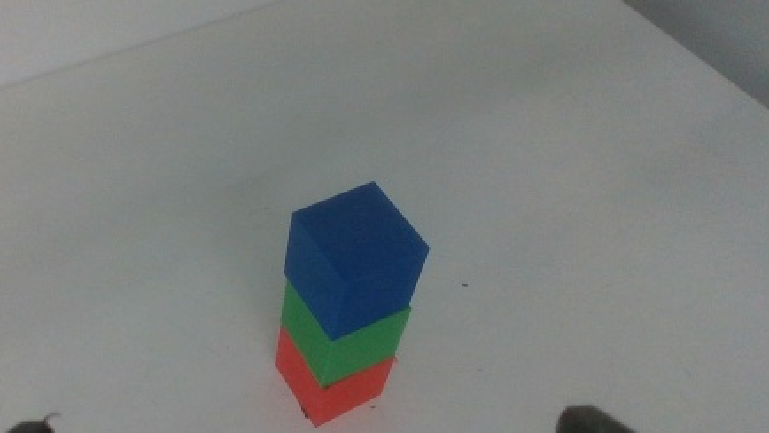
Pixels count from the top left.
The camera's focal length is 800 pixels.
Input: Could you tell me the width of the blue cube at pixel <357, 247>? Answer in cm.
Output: 7.0cm
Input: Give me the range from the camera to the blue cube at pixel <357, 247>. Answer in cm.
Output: 38.7cm
